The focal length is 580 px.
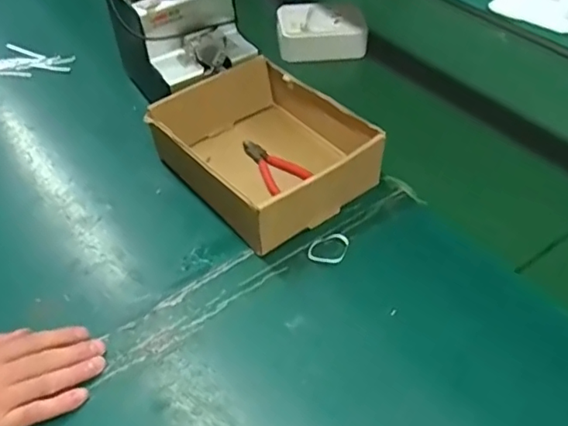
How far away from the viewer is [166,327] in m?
0.531

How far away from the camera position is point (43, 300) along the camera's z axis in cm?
55.4

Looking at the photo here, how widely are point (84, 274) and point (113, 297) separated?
0.158 ft

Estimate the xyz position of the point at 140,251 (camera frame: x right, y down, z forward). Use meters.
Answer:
(-0.151, 0.040, 0.605)

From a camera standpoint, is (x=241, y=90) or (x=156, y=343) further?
(x=241, y=90)

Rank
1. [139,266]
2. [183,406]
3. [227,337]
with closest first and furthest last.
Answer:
[183,406]
[227,337]
[139,266]

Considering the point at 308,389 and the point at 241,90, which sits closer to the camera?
the point at 308,389

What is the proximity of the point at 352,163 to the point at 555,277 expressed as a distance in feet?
0.741

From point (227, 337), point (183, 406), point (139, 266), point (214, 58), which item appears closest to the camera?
point (183, 406)

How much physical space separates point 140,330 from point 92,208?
17.9 cm

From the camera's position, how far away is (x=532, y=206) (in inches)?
25.40

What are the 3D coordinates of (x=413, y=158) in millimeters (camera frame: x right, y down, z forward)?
(151, -64, 688)

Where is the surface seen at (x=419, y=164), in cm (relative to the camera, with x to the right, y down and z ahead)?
(15.7, -5.6, 68.2)

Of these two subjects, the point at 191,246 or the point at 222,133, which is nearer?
the point at 191,246

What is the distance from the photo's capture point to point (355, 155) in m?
0.583

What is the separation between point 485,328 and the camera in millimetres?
510

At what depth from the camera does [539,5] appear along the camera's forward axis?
92.8 cm

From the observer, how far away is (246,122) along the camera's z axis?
73.0cm

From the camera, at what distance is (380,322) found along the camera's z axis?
0.530 m

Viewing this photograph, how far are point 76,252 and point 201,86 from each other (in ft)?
0.793

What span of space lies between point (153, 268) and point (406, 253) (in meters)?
0.254

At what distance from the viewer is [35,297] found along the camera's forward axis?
55.8cm

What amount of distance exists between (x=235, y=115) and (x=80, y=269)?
26.9 cm
